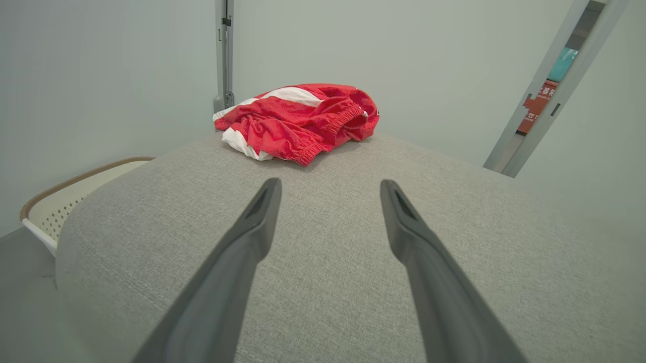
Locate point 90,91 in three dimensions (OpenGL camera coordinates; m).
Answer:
(-0.518, 0.180, -0.525)

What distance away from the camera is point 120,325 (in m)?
0.20

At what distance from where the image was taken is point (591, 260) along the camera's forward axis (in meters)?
0.29

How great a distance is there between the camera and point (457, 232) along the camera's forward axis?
0.29 metres

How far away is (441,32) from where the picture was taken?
65.9 centimetres

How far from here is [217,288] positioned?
0.06 m

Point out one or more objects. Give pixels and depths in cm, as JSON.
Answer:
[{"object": "garment", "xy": [298, 118], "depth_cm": 41.7}, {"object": "basket", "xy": [61, 202], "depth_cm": 52.9}]

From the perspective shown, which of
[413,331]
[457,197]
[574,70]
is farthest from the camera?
[574,70]

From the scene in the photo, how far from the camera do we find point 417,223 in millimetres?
80

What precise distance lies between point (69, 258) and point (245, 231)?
0.29 meters

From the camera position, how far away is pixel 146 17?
57.6 centimetres

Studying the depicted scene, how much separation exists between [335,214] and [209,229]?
0.443ft

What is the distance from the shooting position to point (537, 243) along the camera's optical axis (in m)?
0.29

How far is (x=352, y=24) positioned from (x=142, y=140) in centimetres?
69.3

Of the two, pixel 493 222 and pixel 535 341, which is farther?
pixel 493 222

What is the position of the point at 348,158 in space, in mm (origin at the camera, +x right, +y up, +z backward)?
(42, 22, -394)

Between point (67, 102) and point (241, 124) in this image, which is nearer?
point (241, 124)

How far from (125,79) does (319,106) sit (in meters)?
0.52
